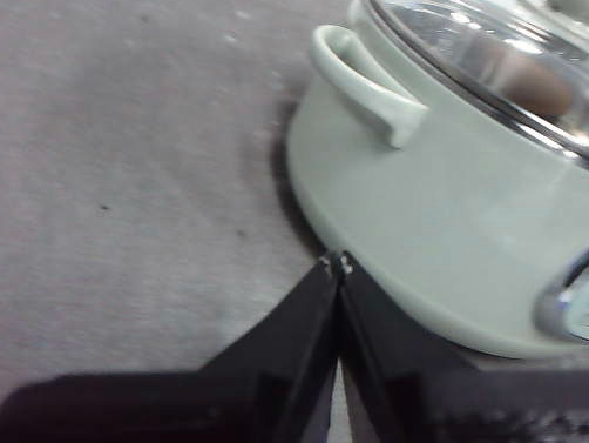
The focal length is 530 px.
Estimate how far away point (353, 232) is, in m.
0.281
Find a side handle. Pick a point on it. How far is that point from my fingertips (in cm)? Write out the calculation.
Where the fingertips would meet: pixel (336, 269), depth ≈ 13.3 cm
Side handle: pixel (345, 78), depth ≈ 23.4 cm
Ahead = object depth - fingertip depth = 23.4 - 13.3 = 10.1 cm
Right of the fingertips ≈ 0.4 cm
Down from the fingertips ≈ -6.4 cm
Straight-line distance = √(ahead² + right² + down²) = √(10.1² + 0.4² + (-6.4)²) = 12.0 cm
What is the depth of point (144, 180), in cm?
31.0
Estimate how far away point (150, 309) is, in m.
0.246
